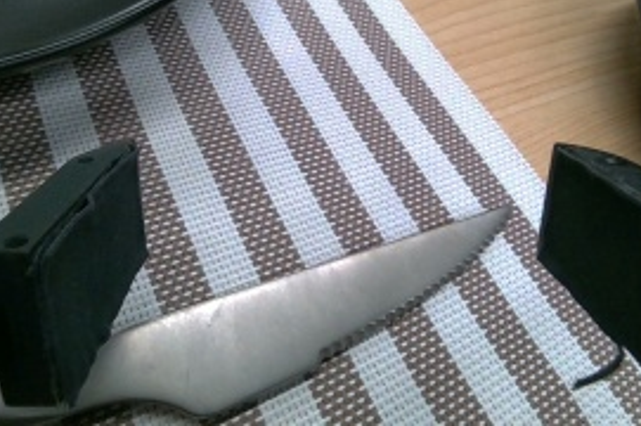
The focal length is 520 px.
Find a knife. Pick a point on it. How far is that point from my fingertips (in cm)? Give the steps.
Where the fingertips would meet: at (340, 175), depth: about 11.4 cm
Knife: at (294, 323), depth: about 11.4 cm
Forward = object depth - fingertip depth = 11.4 - 11.4 = 0.0 cm
Right of the fingertips: about -1.0 cm
Down from the fingertips: about 3.3 cm
Total distance = sqrt(forward^2 + right^2 + down^2) = sqrt(0.0^2 + (-1.0)^2 + 3.3^2) = 3.4 cm
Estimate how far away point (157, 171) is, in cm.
12.8
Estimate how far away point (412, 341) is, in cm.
11.8
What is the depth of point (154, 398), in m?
0.10
